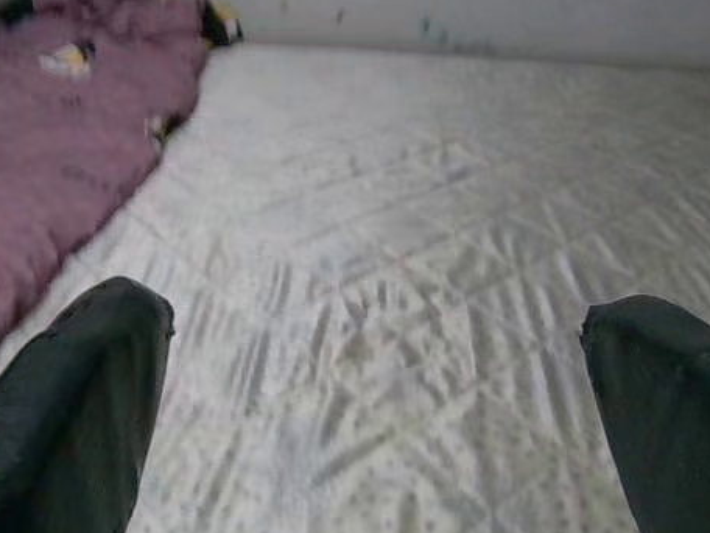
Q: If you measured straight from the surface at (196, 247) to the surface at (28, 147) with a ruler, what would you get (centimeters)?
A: 34.1 cm.
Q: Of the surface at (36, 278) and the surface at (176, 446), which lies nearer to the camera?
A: The surface at (176, 446).
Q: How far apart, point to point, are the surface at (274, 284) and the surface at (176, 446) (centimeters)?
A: 23.2 cm.
